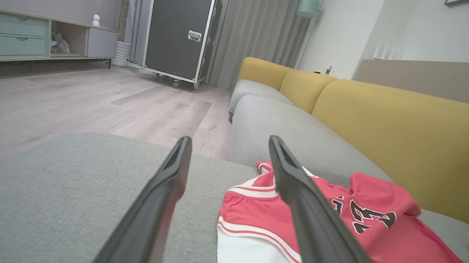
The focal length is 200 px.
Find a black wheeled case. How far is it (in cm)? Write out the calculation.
Position in the image: (180, 29)
Opposite edges: (149, 24), (206, 36)
Size in the image = sqrt((206 - 149)^2 + (36 - 24)^2) = 58 px
True size ≈ 68.9 cm
Distance from the camera = focal length * true size / size in the image = 200 * 68.9 / 58 = 237.6 cm
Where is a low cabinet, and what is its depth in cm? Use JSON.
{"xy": [31, 37], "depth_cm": 144.8}
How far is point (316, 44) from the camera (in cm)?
278.9
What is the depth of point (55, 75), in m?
1.749
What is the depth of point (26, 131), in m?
0.904
